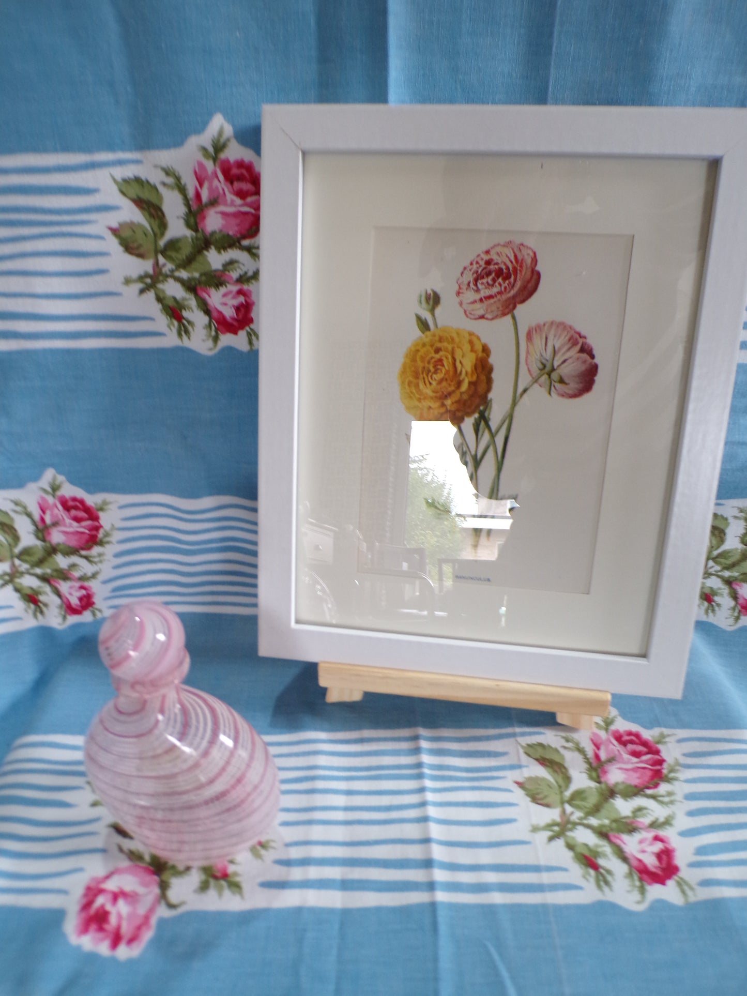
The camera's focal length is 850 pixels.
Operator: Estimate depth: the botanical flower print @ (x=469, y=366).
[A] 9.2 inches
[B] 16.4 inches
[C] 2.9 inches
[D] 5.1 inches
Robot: [B]
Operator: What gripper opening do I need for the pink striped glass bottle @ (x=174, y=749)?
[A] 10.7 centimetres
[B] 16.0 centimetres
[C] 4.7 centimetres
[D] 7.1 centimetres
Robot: [D]
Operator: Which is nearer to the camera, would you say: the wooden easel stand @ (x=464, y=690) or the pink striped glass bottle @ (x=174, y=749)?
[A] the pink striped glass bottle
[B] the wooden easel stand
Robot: [A]
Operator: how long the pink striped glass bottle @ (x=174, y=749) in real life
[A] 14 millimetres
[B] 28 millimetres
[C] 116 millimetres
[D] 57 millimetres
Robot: [C]
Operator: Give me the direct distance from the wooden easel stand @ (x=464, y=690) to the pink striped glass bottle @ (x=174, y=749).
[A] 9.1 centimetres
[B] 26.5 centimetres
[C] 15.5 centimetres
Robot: [C]
